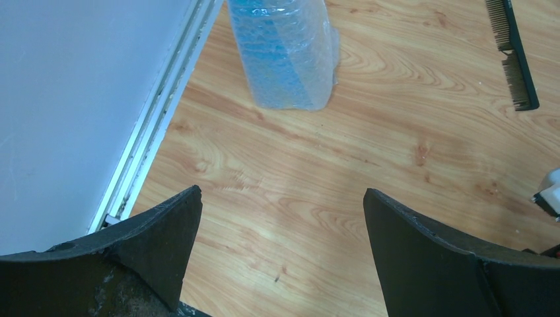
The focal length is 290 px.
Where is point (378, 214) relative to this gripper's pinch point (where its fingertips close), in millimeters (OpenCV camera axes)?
(43, 6, -22)

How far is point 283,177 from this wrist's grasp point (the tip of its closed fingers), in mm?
214

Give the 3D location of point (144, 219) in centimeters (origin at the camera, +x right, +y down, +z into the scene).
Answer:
(-4.8, 2.0, 9.7)

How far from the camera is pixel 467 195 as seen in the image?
0.341m

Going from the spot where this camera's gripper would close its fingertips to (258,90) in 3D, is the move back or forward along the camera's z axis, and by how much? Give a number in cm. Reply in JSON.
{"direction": "forward", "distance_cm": 17.5}

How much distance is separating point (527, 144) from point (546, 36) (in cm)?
14.2

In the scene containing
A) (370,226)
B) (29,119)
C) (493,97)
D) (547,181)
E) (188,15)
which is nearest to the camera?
(370,226)

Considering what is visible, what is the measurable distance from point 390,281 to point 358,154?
25.8cm

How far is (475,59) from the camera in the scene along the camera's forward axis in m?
0.360

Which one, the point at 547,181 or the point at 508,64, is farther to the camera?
the point at 508,64

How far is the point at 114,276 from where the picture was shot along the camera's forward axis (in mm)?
72

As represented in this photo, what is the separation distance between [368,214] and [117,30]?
0.373 metres

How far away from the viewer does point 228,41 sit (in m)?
0.393

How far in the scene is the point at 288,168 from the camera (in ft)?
1.196

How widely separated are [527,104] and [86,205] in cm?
60.1

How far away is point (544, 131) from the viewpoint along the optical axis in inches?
13.46

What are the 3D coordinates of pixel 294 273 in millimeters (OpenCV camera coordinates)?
(11, 138, 348)

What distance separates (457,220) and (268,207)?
0.750 ft

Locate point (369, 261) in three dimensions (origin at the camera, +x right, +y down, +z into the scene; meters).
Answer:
(0.101, 0.121, 0.342)

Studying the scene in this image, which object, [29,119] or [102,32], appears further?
[102,32]

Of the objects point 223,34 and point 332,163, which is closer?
point 332,163

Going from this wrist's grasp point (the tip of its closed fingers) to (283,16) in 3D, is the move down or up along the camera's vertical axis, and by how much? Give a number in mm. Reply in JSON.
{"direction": "up", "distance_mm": 127}

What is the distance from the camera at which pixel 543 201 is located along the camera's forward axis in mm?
219

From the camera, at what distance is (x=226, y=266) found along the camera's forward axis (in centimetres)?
35.6

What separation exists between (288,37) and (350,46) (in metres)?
0.169

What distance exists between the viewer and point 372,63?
14.61 inches

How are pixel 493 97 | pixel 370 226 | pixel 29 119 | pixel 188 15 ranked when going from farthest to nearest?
pixel 188 15
pixel 493 97
pixel 29 119
pixel 370 226
